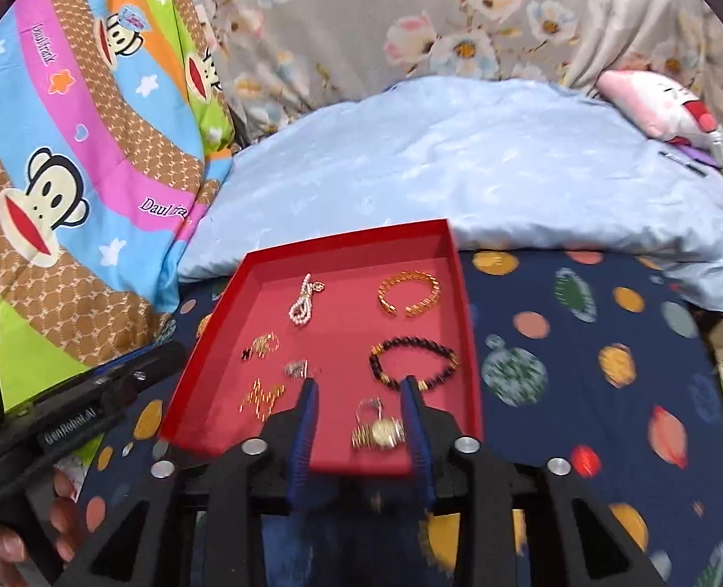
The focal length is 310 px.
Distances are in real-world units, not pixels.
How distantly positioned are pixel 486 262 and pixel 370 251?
0.126 m

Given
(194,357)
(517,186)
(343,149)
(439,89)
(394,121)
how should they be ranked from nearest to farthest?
(194,357) < (517,186) < (343,149) < (394,121) < (439,89)

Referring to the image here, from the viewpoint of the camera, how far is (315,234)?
374 millimetres

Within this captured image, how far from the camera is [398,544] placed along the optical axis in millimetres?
147

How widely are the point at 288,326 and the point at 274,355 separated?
0.037 meters

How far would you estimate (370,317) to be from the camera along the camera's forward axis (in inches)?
11.72

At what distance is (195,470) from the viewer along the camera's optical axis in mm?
68

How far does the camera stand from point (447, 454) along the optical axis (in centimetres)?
7.5

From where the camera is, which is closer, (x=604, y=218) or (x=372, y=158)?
(x=604, y=218)

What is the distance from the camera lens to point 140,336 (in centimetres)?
35.6

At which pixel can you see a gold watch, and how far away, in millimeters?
[380, 433], 198 millimeters

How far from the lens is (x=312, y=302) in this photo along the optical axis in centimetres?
33.5

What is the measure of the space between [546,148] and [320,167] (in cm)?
41.6

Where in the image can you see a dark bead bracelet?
(413, 363)

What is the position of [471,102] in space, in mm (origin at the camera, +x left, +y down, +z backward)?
(-302, -533, -703)

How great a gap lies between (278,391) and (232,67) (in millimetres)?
1082

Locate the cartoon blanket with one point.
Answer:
(82, 175)

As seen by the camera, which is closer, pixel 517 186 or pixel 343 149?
pixel 517 186

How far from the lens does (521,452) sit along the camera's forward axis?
170mm

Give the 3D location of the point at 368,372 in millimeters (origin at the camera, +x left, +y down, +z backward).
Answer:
(-6, 66, -253)
